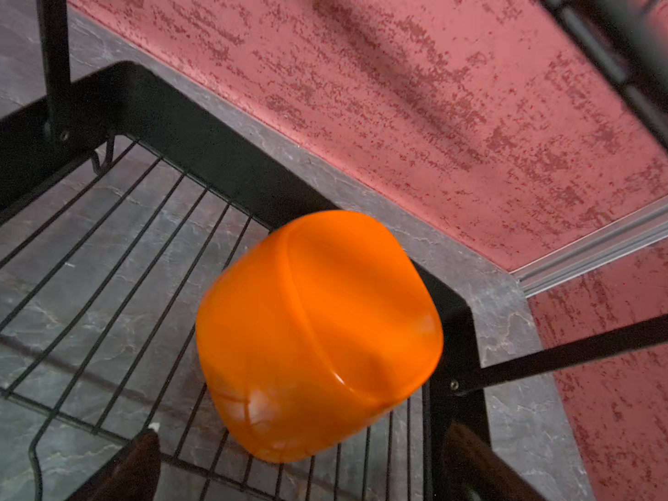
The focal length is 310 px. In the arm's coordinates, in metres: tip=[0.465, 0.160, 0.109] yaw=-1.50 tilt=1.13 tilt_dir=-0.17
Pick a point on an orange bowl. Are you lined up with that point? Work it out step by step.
Orange bowl: at (317, 333)
Going straight down, the gripper lands at: (213, 465)
Offset right in the image ≈ 0.007 m
Offset up in the image ≈ 0.034 m
Image right, in the arm's axes = (cos(yaw), sin(yaw)) = (cos(-1.50), sin(-1.50)) = (0.071, -0.997)
Image up, in the arm's axes = (-sin(yaw), cos(yaw)) = (0.997, 0.071)
Move = offset right × image right + offset up × image up = 0.007 × (0.071, -0.997) + 0.034 × (0.997, 0.071) = (0.034, -0.005) m
Target = tip + move = (0.465, 0.160) + (0.034, -0.005) = (0.499, 0.155) m
Distance to move = √(0.034² + (-0.005)²) = 0.034 m
Lined up (within 0.02 m)? 0.034 ≥ 0.02, so no
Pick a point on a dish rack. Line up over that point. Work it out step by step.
Dish rack: at (169, 124)
Going straight down, the gripper lands at: (213, 465)
Offset right in the image ≈ -0.067 m
Offset up in the image ≈ 0.167 m
Image right, in the arm's axes = (cos(yaw), sin(yaw)) = (cos(-1.50), sin(-1.50)) = (0.071, -0.997)
Image up, in the arm's axes = (-sin(yaw), cos(yaw)) = (0.997, 0.071)
Move = offset right × image right + offset up × image up = -0.067 × (0.071, -0.997) + 0.167 × (0.997, 0.071) = (0.162, 0.079) m
Target = tip + move = (0.465, 0.160) + (0.162, 0.079) = (0.627, 0.239) m
Distance to move = √(0.162² + 0.079²) = 0.180 m
Lined up before the move (within 0.02 m)? 0.180 ≥ 0.02, so no
